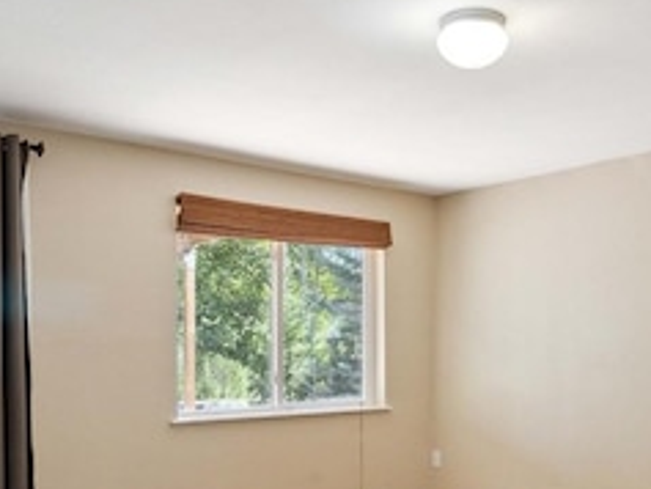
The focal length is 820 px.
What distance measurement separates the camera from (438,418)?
598cm

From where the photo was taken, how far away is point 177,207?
196 inches

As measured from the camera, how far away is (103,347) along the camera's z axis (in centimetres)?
463

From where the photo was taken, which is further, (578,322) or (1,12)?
(578,322)

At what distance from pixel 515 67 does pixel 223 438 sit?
280 centimetres

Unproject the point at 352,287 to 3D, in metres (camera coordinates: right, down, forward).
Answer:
(0.21, 0.33, 5.92)

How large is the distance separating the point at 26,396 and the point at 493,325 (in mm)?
3061

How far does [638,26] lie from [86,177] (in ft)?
9.80

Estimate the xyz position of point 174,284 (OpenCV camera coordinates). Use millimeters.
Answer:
(-875, 258, 4929)

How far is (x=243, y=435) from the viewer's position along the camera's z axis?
16.6 feet

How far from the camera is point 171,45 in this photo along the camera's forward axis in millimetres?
3394

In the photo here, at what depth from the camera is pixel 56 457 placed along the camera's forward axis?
4.38 metres

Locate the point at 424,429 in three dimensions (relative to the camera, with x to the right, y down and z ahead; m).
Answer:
(0.75, 1.40, 5.97)

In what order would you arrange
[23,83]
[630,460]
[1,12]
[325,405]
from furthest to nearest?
[325,405] > [630,460] > [23,83] > [1,12]

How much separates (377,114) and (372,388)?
7.72 ft

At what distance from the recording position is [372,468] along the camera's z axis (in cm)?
564

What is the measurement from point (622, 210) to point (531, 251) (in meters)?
0.73

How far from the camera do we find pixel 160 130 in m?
4.63

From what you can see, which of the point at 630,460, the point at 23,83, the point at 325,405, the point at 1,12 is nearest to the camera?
the point at 1,12

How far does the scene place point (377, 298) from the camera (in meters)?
5.92

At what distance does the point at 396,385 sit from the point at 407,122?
2.25 metres

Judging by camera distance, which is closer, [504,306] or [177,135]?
[177,135]

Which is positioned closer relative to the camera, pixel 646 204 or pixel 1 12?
pixel 1 12
